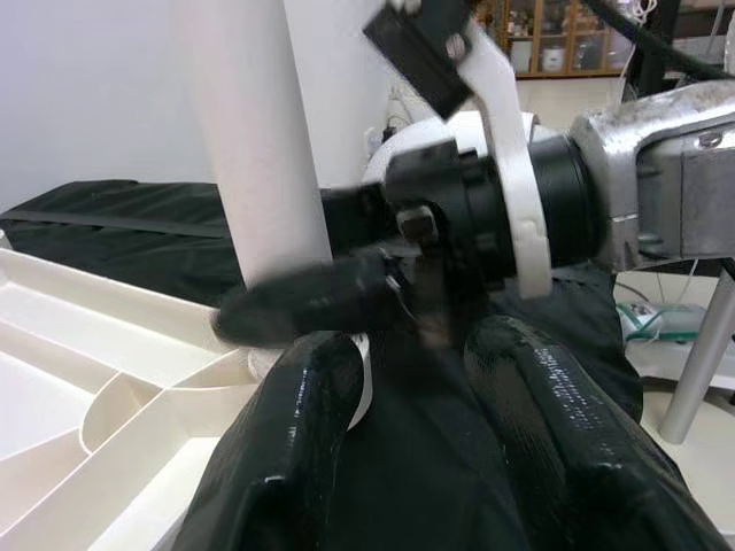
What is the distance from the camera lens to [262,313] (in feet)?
0.495

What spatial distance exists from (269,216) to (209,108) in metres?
0.037

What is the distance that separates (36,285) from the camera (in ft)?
1.142

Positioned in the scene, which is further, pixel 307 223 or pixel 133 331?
pixel 133 331

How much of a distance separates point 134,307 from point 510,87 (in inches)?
10.12

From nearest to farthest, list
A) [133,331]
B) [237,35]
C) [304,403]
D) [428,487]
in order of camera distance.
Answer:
[304,403] < [237,35] < [428,487] < [133,331]

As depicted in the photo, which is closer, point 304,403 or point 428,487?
point 304,403

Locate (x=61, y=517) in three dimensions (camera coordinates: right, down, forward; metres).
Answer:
(-0.104, 0.082, 0.158)

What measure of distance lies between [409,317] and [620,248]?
0.223 feet

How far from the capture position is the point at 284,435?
0.063 m

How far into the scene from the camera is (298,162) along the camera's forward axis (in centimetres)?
15.2

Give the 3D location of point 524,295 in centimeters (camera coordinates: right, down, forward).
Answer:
(4.9, 0.7, 15.0)

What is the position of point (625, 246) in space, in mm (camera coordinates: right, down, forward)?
(77, -9, 142)

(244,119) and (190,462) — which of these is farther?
(190,462)

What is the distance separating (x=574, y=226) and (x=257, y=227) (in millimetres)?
101

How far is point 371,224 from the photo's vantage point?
0.198 m

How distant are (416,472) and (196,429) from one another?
96mm

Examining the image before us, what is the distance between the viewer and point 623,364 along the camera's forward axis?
23.8cm

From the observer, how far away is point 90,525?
6.59 inches

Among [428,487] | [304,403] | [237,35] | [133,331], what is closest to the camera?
[304,403]

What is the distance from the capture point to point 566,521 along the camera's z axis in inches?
2.42

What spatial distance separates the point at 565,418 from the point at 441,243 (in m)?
0.088

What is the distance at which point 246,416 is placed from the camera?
2.74 inches
